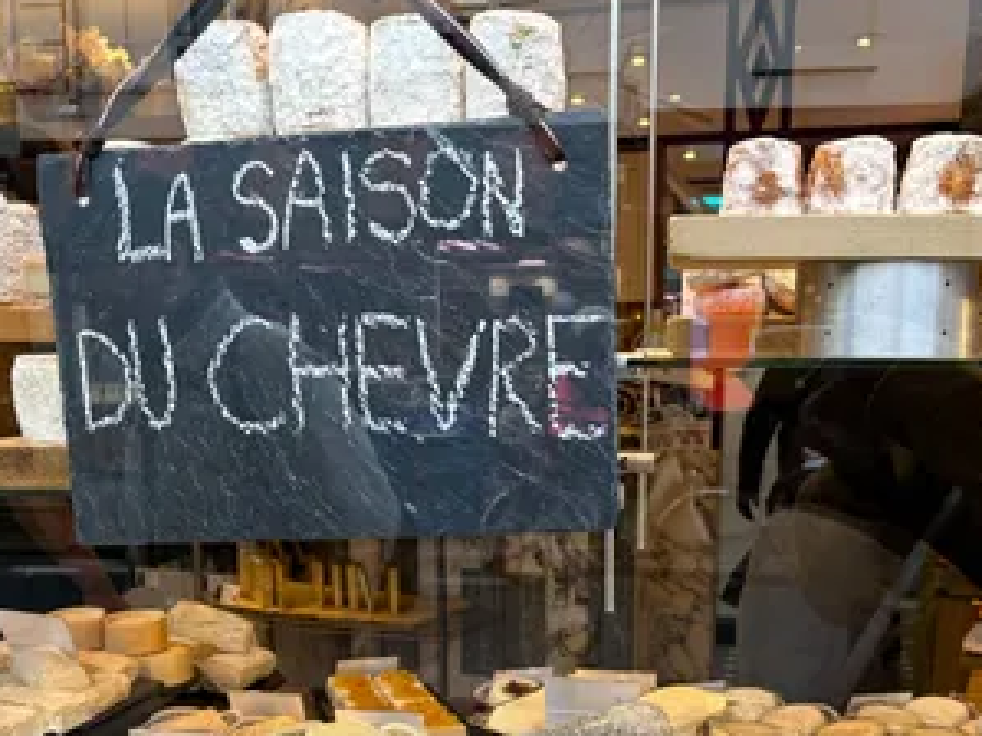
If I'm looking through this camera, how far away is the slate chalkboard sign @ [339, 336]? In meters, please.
0.844 m
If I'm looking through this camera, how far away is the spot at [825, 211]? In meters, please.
0.936 m
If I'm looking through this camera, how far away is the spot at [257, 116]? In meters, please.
0.882 m
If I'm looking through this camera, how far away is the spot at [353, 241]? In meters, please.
0.835 m
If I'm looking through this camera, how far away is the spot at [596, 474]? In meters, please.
0.836 m
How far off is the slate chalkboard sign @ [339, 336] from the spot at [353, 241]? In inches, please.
1.9 in
